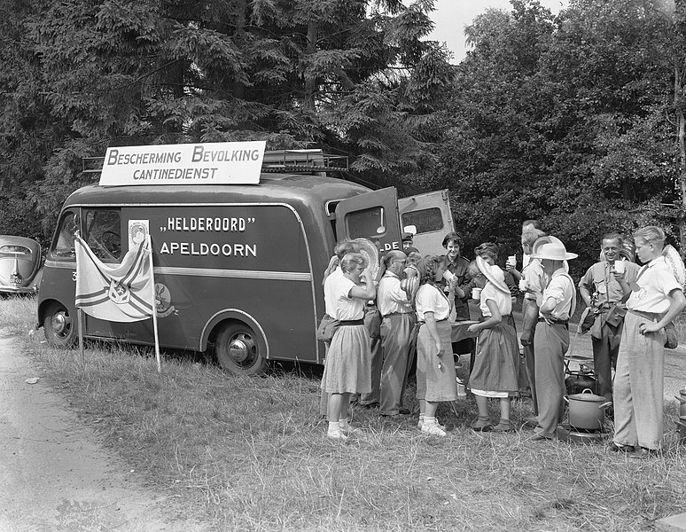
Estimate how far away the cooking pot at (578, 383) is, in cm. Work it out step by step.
Opposite edges: (564, 383), (596, 383)
True size ≈ 29.1 cm
Apparent size = 596 - 564 = 32 px
Focal length ≈ 780 px
Depth = focal length * true size / apparent size = 780 * 29.1 / 32 = 709.3 cm
